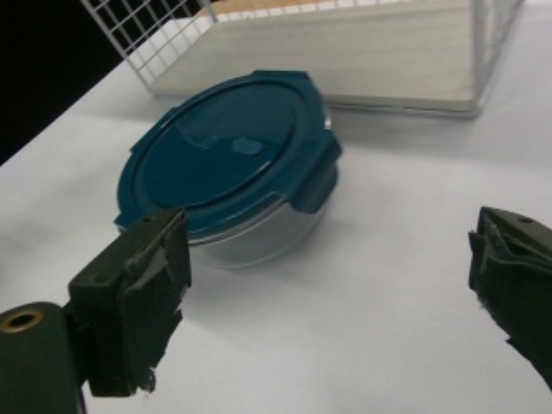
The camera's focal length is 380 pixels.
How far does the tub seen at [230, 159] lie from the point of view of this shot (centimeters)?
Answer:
about 22.5 cm
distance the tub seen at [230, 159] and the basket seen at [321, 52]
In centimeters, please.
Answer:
about 21.1 cm
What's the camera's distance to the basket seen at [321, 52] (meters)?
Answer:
about 0.376 m
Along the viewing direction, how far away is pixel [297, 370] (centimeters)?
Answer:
about 20.2 cm
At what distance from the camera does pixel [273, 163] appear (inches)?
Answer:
about 8.3 in
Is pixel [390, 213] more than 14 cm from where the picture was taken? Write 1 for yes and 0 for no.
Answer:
1
